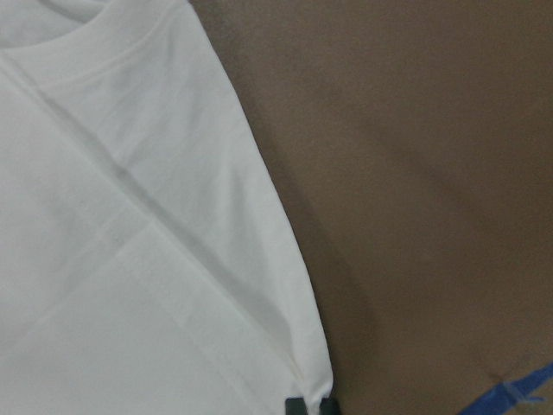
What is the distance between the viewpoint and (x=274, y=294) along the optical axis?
0.167 m

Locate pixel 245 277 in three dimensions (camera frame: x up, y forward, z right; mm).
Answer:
(-30, 168, -13)

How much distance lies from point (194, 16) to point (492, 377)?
19.4 cm

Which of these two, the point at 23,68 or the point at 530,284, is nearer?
the point at 530,284

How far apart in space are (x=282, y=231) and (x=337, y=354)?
5.5 centimetres

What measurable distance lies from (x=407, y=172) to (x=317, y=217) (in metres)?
0.041

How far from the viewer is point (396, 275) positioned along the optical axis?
16.2 cm

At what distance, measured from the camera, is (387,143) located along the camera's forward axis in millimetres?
165

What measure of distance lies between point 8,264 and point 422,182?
0.606 ft

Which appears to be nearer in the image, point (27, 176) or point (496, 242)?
point (496, 242)

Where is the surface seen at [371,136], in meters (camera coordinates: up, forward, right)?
(0.029, 0.166, 0.039)

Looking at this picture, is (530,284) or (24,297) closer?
(530,284)

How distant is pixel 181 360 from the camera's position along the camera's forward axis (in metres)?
0.169

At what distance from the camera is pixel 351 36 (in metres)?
0.169

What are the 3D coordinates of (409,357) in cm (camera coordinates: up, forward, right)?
(-6.1, 16.0, 5.3)

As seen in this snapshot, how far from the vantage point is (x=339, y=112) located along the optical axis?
0.552 ft

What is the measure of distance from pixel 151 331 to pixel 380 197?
0.367 feet

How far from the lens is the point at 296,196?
16.8cm

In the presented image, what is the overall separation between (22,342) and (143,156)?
0.099 meters

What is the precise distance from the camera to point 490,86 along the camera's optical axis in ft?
0.533

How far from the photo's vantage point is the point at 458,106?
0.163 meters
